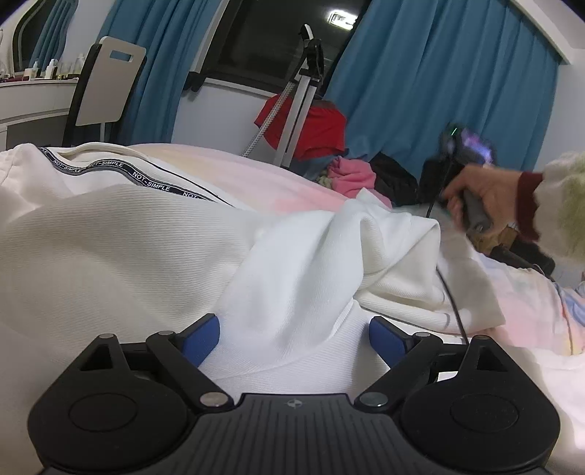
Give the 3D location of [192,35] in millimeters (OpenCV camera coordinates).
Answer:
(-613, -1314, 1127)

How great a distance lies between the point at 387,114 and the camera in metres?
1.37

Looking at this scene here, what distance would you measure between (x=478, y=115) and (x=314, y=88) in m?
1.13

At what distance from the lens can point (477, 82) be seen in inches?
46.75

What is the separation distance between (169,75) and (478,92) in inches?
76.10

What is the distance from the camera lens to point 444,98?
128.2 centimetres

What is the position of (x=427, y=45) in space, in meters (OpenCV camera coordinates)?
(0.793, -1.279, 1.127)

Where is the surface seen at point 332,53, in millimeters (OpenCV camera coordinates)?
(224, -1262, 1331)

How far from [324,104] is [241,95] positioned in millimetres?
604

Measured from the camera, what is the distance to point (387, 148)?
1.47m

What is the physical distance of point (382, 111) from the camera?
136.3 cm

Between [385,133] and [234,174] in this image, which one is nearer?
[234,174]

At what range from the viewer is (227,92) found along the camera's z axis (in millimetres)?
1403

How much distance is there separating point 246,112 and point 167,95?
51.4cm

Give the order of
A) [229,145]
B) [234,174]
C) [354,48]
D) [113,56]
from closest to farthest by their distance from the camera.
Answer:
[234,174]
[113,56]
[354,48]
[229,145]

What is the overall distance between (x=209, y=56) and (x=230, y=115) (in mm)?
496

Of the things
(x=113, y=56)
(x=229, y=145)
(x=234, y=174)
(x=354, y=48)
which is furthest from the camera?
(x=229, y=145)

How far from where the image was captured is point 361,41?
1.14 meters

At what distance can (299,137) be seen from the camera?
1.17 meters

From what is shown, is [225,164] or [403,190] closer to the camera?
[225,164]

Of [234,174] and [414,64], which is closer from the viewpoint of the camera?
[234,174]

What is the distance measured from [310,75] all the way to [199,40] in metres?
0.91

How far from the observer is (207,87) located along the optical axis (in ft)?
4.56
